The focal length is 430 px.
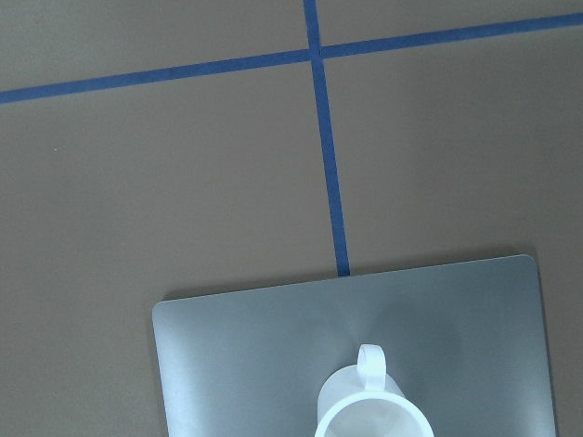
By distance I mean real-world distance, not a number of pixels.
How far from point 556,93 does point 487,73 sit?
0.06 meters

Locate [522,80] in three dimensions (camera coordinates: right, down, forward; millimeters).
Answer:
(182, -109, 342)

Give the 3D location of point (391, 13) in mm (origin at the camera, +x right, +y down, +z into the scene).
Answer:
(79, -163, 344)

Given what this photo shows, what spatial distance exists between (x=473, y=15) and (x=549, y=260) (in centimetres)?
20.3

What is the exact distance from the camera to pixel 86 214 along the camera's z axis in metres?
0.35

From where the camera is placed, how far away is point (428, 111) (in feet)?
1.13

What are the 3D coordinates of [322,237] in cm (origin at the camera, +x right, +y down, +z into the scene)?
(2.5, 1.5, 34.7)

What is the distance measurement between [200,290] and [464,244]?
21.5 cm

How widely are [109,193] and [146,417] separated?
0.18 m

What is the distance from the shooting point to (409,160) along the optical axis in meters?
0.34

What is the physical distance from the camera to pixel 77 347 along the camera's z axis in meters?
0.35

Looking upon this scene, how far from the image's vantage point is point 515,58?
1.122 ft

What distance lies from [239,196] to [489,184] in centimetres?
20.0

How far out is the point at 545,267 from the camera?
0.34 m

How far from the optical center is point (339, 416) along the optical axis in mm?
317

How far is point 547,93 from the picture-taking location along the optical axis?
342 mm

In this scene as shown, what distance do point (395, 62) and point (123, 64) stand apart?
21.9cm

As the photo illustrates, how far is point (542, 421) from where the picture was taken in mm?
339
